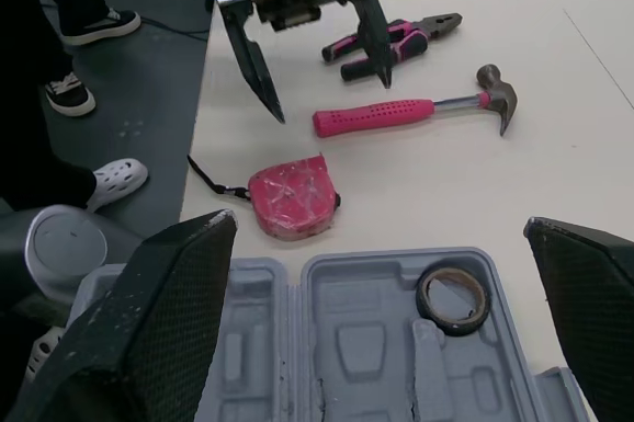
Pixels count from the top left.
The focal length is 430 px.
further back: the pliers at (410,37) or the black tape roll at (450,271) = pliers
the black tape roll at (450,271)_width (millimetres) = 44
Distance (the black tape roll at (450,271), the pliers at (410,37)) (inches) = 10
